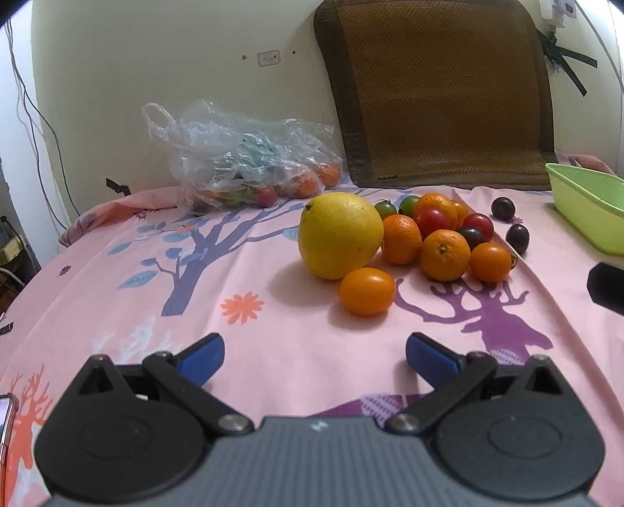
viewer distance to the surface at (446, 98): 35.1 centimeters.
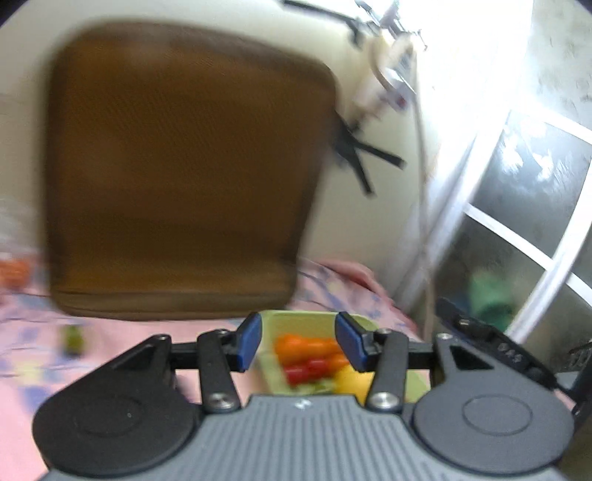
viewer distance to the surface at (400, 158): 46.5 centimeters.
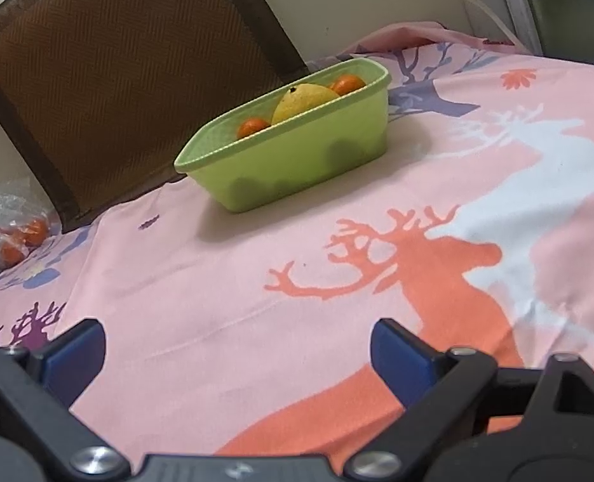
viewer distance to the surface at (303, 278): 24.2 centimeters.
